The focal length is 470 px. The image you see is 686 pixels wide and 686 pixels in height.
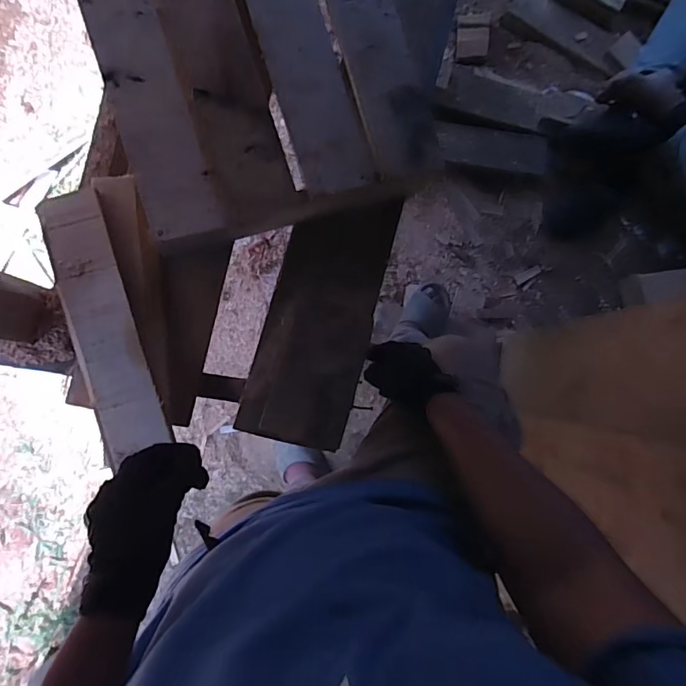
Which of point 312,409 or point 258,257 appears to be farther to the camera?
point 258,257

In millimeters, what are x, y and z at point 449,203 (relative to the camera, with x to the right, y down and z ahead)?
(333, -438, 1474)

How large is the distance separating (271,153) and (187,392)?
1.165ft

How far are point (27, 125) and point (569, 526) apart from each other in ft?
7.932

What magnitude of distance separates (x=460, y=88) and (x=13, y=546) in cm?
202.6

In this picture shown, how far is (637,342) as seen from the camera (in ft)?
2.469

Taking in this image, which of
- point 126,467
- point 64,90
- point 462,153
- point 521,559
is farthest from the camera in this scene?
point 64,90

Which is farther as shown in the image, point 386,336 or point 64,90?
point 64,90

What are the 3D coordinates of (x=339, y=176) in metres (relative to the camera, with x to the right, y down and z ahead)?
(-0.004, -0.220, 0.621)

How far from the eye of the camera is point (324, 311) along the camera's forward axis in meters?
0.684

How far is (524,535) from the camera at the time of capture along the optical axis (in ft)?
1.368

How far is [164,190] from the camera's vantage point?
0.588 meters

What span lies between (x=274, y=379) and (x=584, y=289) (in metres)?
1.251

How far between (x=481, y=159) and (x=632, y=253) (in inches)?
22.72

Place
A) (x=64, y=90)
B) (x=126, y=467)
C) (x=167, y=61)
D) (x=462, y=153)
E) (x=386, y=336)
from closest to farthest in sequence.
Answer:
1. (x=126, y=467)
2. (x=167, y=61)
3. (x=386, y=336)
4. (x=462, y=153)
5. (x=64, y=90)

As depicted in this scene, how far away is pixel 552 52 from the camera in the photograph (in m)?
1.494

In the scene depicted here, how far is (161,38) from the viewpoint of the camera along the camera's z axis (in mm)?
601

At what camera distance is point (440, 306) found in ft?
4.246

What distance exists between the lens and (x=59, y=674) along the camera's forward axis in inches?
15.02

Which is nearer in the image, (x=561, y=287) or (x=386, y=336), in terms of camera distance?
(x=386, y=336)

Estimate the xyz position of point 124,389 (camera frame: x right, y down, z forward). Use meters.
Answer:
(-0.286, 0.061, 0.616)

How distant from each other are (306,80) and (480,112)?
0.996 meters

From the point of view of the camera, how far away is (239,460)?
4.878 ft
